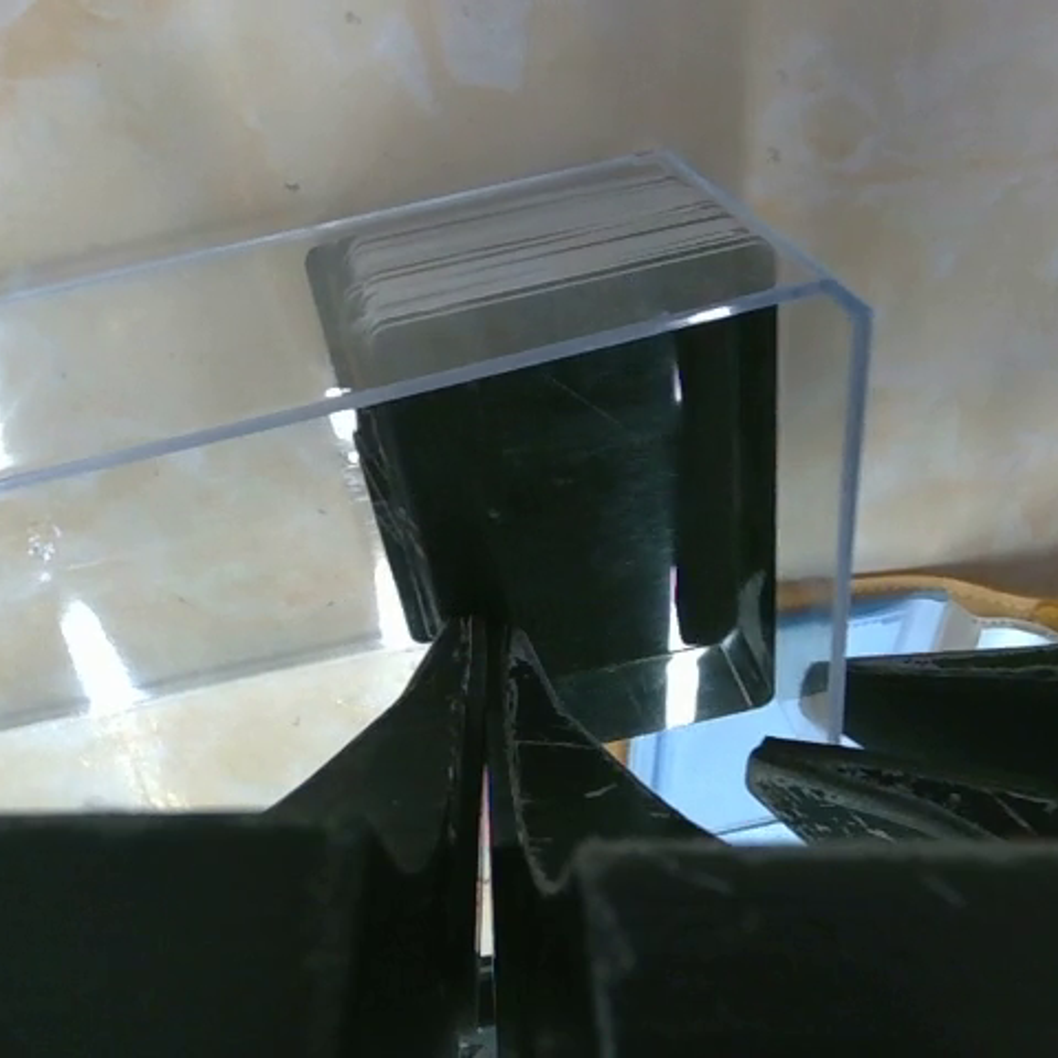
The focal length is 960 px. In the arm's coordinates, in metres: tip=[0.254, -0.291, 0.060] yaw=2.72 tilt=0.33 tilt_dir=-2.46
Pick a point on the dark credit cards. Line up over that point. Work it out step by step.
Dark credit cards: pixel (547, 243)
Where the gripper would land: (447, 501)
Error right in the image ≈ 0.012 m
Error up in the image ≈ 0.058 m
Image right, in the arm's axes = (cos(yaw), sin(yaw)) = (cos(2.72), sin(2.72)) = (-0.912, 0.409)
Image up, in the arm's axes = (-sin(yaw), cos(yaw)) = (-0.409, -0.912)
Move = error right · image right + error up · image up = 0.012 · (-0.912, 0.409) + 0.058 · (-0.409, -0.912) = (-0.035, -0.048) m
Goal = tip + move = (0.254, -0.291) + (-0.035, -0.048) = (0.219, -0.339) m
Length of the move = √((-0.035)² + (-0.048)²) = 0.059 m
Lined up already (within 0.02 m)? 0.059 ≥ 0.02, so no
